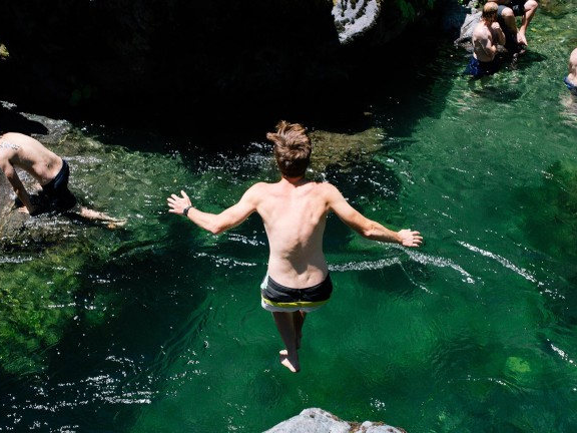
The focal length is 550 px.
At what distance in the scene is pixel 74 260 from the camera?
703 cm

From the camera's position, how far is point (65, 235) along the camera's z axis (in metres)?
7.27

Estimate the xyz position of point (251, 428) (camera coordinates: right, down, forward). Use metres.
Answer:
(-0.36, 2.10, 5.48)

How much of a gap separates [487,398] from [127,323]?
4.05 metres

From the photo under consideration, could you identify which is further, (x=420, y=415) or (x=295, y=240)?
(x=420, y=415)

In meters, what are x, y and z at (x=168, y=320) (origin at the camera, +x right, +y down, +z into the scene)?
(-1.41, 1.22, 6.51)

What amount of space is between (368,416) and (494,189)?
14.6ft

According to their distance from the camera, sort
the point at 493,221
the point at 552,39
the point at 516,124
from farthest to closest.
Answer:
1. the point at 552,39
2. the point at 516,124
3. the point at 493,221

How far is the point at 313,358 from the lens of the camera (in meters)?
6.18

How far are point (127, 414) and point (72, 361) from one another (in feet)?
3.08

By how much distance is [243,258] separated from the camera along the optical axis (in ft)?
23.9

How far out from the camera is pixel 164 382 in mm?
5865

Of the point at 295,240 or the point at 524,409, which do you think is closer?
the point at 295,240

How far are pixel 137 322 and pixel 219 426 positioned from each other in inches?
65.8

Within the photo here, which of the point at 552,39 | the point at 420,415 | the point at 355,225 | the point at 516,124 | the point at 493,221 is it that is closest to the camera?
the point at 355,225

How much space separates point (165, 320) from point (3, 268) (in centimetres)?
220

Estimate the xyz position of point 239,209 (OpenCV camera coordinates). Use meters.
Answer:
(-0.39, -0.05, 4.47)

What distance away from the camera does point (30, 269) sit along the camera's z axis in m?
6.87

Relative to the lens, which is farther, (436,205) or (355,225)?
(436,205)

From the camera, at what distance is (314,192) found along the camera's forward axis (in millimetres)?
4411

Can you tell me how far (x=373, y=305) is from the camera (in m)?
6.74

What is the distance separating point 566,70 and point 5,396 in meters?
11.8

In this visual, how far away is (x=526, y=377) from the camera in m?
5.96
